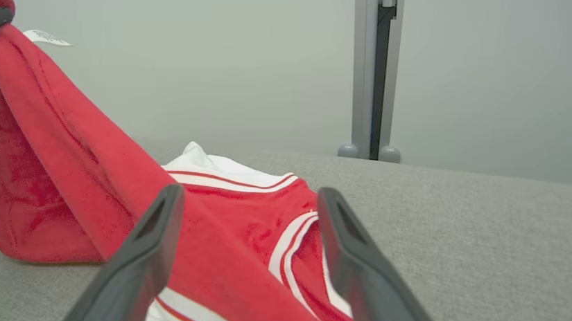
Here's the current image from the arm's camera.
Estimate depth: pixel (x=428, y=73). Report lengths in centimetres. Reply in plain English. It's 60.0 centimeters away.
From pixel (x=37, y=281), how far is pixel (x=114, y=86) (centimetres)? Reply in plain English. About 73.0 centimeters.
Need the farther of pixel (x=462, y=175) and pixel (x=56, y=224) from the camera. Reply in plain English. Pixel (x=462, y=175) is the more distant one.
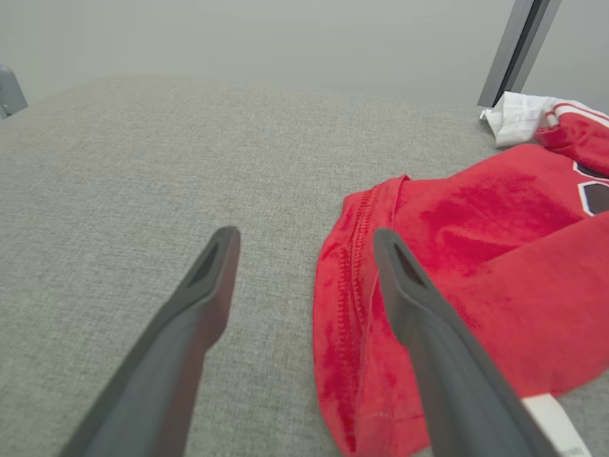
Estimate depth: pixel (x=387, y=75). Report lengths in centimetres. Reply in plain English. It's 64.9 centimeters away.
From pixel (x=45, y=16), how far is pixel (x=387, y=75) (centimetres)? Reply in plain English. About 67.9 centimeters.
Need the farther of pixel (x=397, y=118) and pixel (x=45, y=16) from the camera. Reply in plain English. Pixel (x=45, y=16) is the more distant one.
